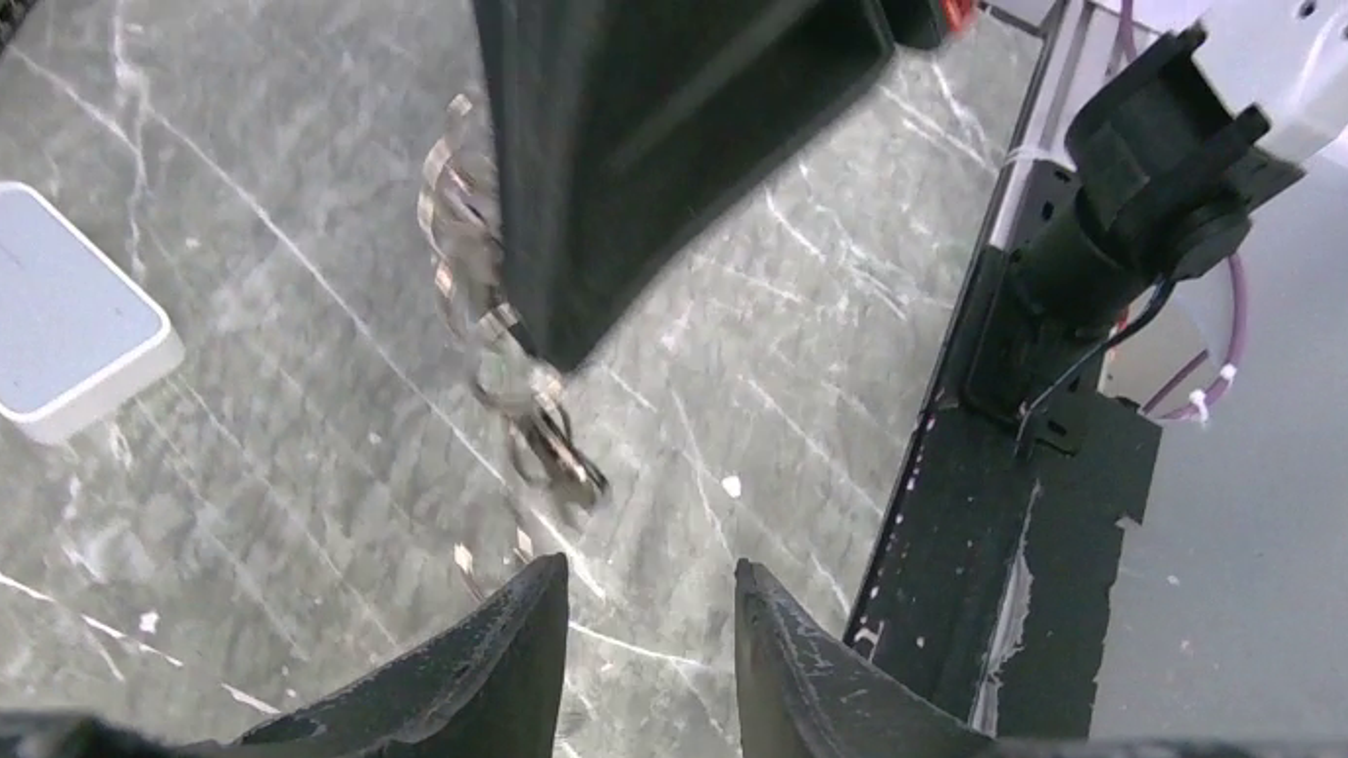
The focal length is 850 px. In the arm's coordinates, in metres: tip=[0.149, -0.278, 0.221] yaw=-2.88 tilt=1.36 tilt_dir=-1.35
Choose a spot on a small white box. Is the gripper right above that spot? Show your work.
Small white box: at (24, 304)
Where the gripper would land: (559, 753)
Offset right in the picture: about -0.229 m
Offset up in the picture: about 0.158 m
Picture right, in the arm's axes = (cos(yaw), sin(yaw)) = (cos(-2.88), sin(-2.88)) = (-0.966, -0.259)
Picture up, in the arm's axes = (-sin(yaw), cos(yaw)) = (0.259, -0.966)
Move = offset right * picture right + offset up * picture up = -0.229 * (-0.966, -0.259) + 0.158 * (0.259, -0.966) = (0.262, -0.093) m
Goal = tip + move = (0.149, -0.278) + (0.262, -0.093) = (0.411, -0.371) m
Distance to move = sqrt(0.262^2 + (-0.093)^2) = 0.278 m
Lined up (within 0.02 m)? 0.278 >= 0.02, so no
